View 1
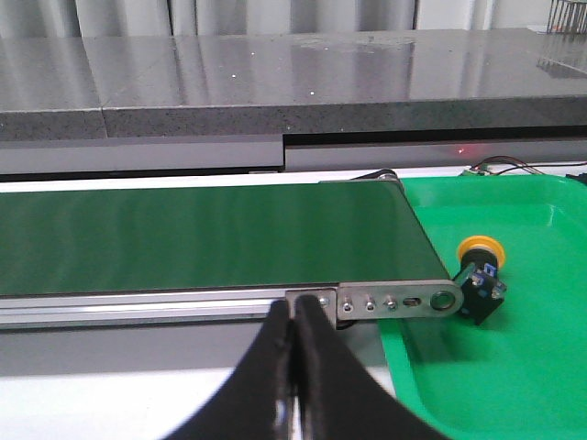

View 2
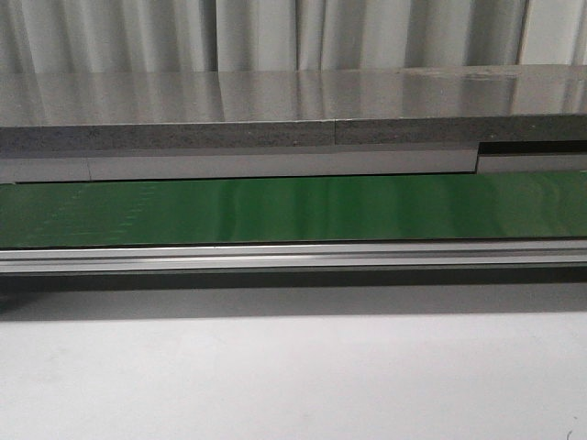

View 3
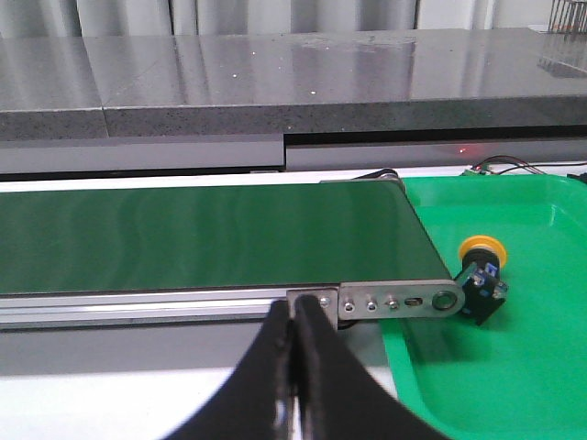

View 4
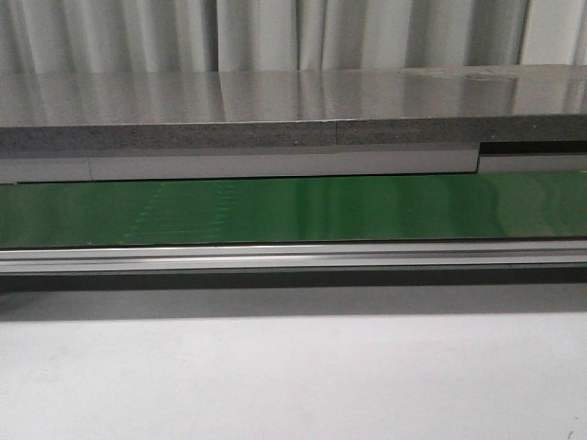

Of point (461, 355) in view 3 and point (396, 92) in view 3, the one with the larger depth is point (396, 92) in view 3.
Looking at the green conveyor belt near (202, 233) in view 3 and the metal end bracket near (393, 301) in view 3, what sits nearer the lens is the metal end bracket.
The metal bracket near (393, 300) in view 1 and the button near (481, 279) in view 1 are 8.8 cm apart.
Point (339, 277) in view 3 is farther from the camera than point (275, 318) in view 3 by 20.0 cm.
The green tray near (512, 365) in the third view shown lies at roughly 31.4 cm from the camera.
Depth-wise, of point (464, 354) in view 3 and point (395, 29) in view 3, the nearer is point (464, 354) in view 3.
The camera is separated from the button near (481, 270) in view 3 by 34.2 cm.
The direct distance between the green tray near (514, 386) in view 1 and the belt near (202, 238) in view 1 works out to 23.9 cm.
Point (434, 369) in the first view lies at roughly 31.4 cm from the camera.
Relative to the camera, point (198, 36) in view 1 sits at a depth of 105.3 cm.
